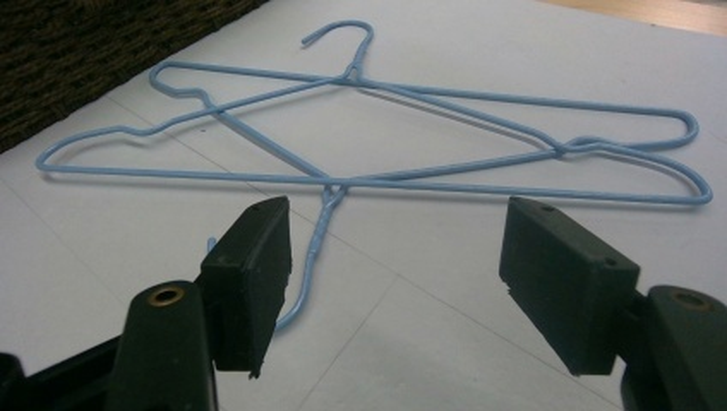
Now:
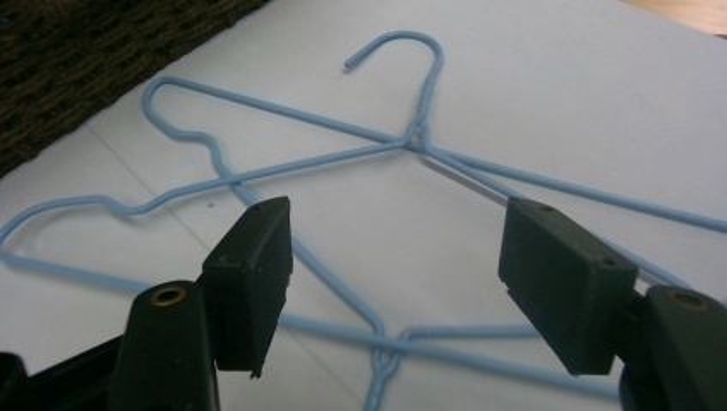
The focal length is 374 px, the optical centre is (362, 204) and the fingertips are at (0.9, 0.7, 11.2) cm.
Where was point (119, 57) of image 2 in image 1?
[133, 45]
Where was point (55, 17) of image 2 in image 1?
[92, 8]
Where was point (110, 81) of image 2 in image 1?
[126, 62]
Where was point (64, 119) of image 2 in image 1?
[90, 87]
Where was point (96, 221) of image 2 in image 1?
[115, 149]
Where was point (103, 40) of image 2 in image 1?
[122, 31]
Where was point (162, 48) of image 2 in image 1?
[164, 42]
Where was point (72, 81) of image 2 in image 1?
[98, 59]
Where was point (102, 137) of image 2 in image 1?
[118, 102]
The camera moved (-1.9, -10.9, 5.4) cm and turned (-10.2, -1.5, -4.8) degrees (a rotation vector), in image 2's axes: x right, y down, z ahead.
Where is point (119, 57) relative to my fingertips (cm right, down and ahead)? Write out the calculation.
Same point in image 1: (133, 45)
Lens distortion: small
Corrected for the turn = (133, 45) rotated by (10.2, 1.5, 4.8) degrees = (142, -58)
Parallax in y = -58 - 57 = -115 px
Pixels from centre = -58 - 204 = -262 px
Depth = (focal length * move down - pixels from centre * move ahead) / parallax = (374 * (-10.9) - (-262) * 5.4) / (-115) = (-4076.6 - (-1414.8)) / (-115) = -2661.8 / (-115) = 23.1 cm
Right of the camera ~ -15.2 cm
Down from the camera ~ -9.3 cm
From the fingertips = (right, down, depth) - fingertips = (-15.2, -9.3, 23.1) - (0.9, 0.7, 11.2) = (-16.1, -10.0, 11.9) cm
Is that point where the fingertips would close? no
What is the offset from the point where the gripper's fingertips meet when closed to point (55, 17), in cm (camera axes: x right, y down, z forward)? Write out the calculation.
Same point in image 1: (92, 8)
Lens distortion: small
Corrected for the turn = (92, 8) rotated by (10.2, 1.5, 4.8) degrees = (96, -107)
Parallax in y = -107 - 17 = -124 px
Pixels from centre = -107 - 204 = -311 px
Depth = (focal length * move down - pixels from centre * move ahead) / parallax = (374 * (-10.9) - (-311) * 5.4) / (-124) = (-4076.6 - (-1679.4)) / (-124) = -2397.2 / (-124) = 19.3 cm
Right of the camera ~ -16.0 cm
Down from the camera ~ -9.7 cm
From the fingertips = (right, down, depth) - fingertips = (-16.0, -9.7, 19.3) - (0.9, 0.7, 11.2) = (-16.9, -10.4, 8.1) cm
Is that point where the fingertips would close? no
